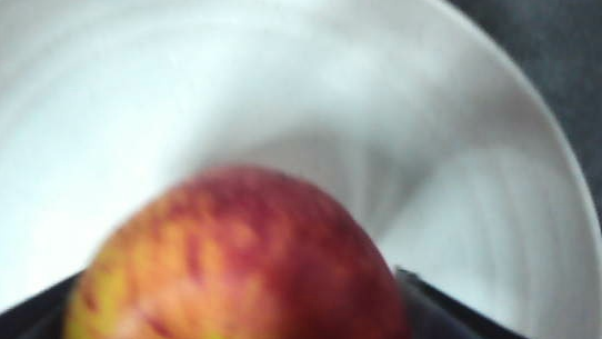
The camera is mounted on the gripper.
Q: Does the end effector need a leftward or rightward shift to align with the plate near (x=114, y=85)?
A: left
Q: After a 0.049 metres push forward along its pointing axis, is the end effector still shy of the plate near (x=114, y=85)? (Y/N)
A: N.
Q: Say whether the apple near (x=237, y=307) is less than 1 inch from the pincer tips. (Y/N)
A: N.
